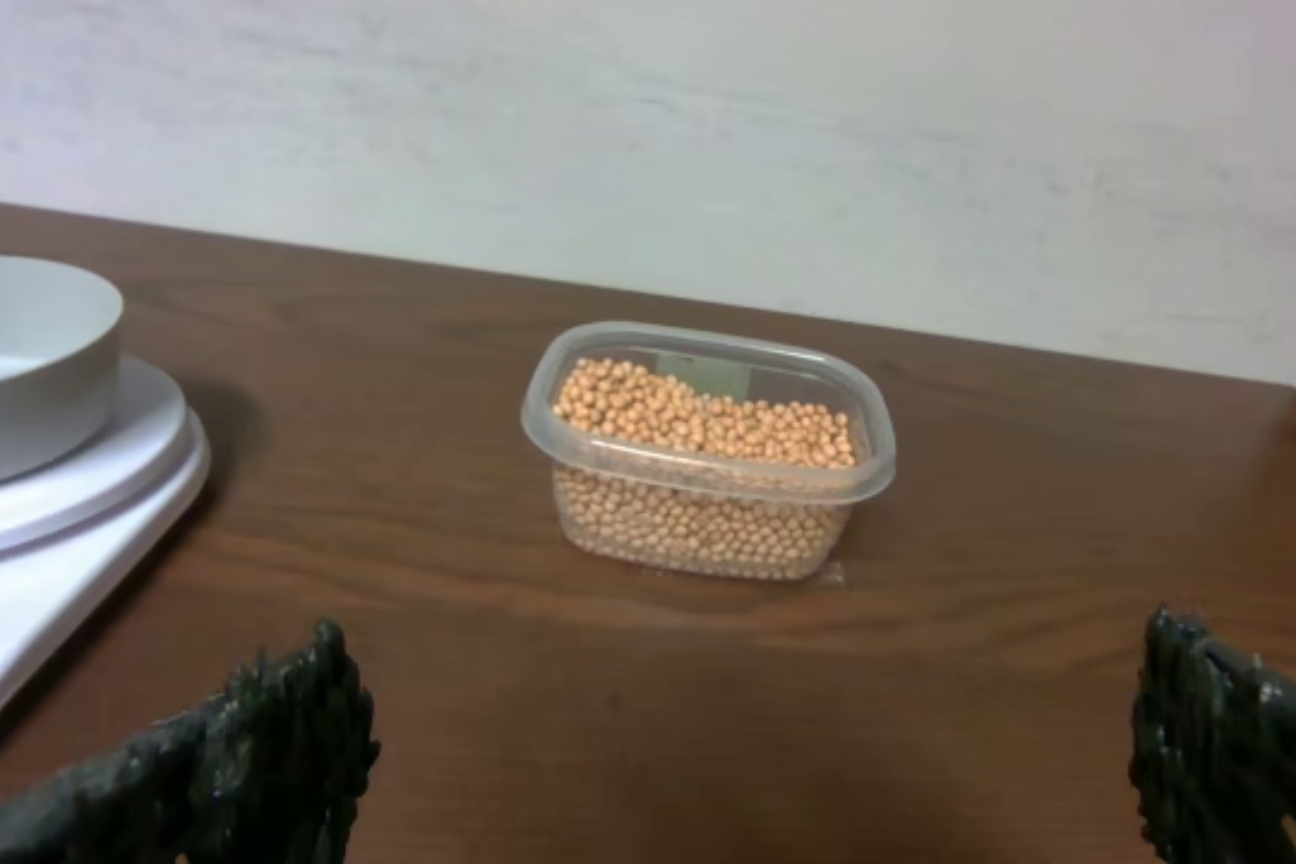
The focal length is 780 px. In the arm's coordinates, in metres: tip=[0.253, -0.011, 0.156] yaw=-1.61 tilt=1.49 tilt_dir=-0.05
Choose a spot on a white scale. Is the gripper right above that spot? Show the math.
White scale: at (80, 514)
Where the gripper would land: below the picture
Gap right in the picture ≈ -0.222 m
Gap up in the picture ≈ 0.159 m
Picture right, in the arm's axes = (cos(yaw), sin(yaw)) = (cos(-1.61), sin(-1.61)) = (-0.039, -0.999)
Picture up, in the arm's axes = (-sin(yaw), cos(yaw)) = (0.999, -0.039)
Move = gap right * picture right + gap up * picture up = -0.222 * (-0.039, -0.999) + 0.159 * (0.999, -0.039) = (0.167, 0.216) m
New position = tip + move = (0.253, -0.011) + (0.167, 0.216) = (0.420, 0.205) m
Length of the move = sqrt(0.167^2 + 0.216^2) = 0.273 m
Lined up (within 0.02 m)? 0.273 >= 0.02, so no
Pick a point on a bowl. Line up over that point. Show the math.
Bowl: at (49, 303)
Where the gripper would land: below the picture
Gap right in the picture ≈ -0.276 m
Gap up in the picture ≈ 0.234 m
Picture right, in the arm's axes = (cos(yaw), sin(yaw)) = (cos(-1.61), sin(-1.61)) = (-0.039, -0.999)
Picture up, in the arm's axes = (-sin(yaw), cos(yaw)) = (0.999, -0.039)
Move = gap right * picture right + gap up * picture up = -0.276 * (-0.039, -0.999) + 0.234 * (0.999, -0.039) = (0.245, 0.267) m
New position = tip + move = (0.253, -0.011) + (0.245, 0.267) = (0.498, 0.256) m
Length of the move = sqrt(0.245^2 + 0.267^2) = 0.362 m
Lined up before the move (within 0.02 m)? 0.362 >= 0.02, so no
